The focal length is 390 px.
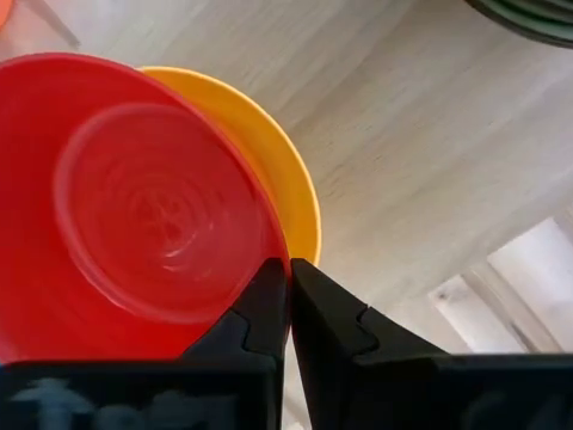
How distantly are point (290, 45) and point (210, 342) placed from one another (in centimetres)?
14.3

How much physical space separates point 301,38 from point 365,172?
0.213 ft

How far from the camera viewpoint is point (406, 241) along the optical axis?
186mm

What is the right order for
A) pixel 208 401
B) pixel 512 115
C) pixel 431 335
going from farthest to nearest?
pixel 431 335 → pixel 512 115 → pixel 208 401

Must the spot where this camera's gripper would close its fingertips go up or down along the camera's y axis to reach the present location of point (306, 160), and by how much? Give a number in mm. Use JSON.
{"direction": "up", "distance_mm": 43}

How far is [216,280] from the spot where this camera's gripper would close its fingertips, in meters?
0.043

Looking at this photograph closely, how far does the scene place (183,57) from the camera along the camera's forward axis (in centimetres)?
17.4

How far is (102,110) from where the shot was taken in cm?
12.5

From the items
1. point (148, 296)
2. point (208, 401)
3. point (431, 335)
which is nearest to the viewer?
point (208, 401)

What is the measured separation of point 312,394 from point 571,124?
0.157 m

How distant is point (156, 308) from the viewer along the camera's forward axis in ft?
0.484

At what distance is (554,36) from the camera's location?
10.5 centimetres

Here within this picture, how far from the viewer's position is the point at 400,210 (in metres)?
0.183

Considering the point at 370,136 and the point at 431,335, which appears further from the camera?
the point at 431,335

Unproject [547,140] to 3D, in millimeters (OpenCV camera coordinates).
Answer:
(108, -31, 169)

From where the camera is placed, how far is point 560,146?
0.169 m

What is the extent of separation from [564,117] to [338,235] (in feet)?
0.340

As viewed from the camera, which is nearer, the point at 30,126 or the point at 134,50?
the point at 30,126

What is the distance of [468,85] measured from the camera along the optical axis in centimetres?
16.6

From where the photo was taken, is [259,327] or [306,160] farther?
[306,160]

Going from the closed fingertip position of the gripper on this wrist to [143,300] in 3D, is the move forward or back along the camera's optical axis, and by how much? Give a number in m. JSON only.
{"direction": "forward", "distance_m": 0.038}

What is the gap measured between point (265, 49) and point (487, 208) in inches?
4.74

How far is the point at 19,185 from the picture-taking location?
0.423ft

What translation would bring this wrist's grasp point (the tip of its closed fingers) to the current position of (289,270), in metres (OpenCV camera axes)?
(-0.001, -0.004, -0.013)

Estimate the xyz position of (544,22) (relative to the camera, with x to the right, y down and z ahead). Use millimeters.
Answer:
(63, -48, 100)

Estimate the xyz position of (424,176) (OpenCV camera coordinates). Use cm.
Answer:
(6.1, -1.7, 17.8)

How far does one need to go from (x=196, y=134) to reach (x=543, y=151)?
5.67 inches
